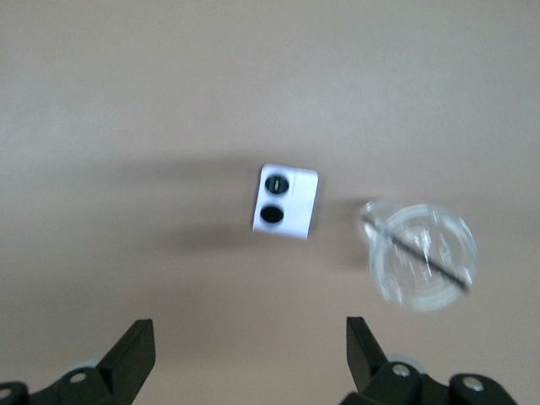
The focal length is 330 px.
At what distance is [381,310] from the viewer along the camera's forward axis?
463 millimetres

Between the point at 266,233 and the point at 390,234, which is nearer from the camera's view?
the point at 390,234

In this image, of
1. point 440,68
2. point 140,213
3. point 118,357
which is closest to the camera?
point 118,357

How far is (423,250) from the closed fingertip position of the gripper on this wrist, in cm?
20.6

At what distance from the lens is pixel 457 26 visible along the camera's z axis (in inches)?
15.34

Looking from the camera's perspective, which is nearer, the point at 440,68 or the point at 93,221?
the point at 440,68

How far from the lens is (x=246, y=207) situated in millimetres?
443

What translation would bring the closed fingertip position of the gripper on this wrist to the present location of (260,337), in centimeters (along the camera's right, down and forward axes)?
(-0.6, 13.7, 31.4)

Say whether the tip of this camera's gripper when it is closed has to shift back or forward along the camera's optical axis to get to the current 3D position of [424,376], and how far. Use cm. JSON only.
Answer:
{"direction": "back", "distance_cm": 6.0}

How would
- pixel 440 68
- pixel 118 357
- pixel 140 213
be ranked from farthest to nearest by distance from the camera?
pixel 140 213 > pixel 440 68 > pixel 118 357

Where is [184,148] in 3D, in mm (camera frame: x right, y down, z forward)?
(-116, -74, 430)

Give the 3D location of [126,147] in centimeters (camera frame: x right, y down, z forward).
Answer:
(-19.4, -7.5, 43.2)

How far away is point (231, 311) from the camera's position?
1.547 ft

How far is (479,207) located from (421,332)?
0.636 ft

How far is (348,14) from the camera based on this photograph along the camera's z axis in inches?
15.46

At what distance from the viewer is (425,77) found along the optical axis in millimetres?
401

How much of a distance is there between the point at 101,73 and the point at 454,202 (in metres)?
0.489

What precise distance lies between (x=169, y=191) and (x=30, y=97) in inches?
8.52

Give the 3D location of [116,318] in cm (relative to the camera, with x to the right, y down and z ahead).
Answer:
(-23.1, 17.0, 48.0)

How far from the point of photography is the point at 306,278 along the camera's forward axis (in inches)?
18.04

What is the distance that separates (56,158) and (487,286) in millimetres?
616

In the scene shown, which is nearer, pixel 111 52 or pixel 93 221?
pixel 111 52

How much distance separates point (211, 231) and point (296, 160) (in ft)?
0.495

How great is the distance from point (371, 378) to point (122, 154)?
1.371 feet

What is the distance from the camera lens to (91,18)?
1.327 feet

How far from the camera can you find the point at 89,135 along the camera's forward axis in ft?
1.414

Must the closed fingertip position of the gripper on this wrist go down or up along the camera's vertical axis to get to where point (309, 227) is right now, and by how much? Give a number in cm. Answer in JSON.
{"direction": "up", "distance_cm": 2.9}
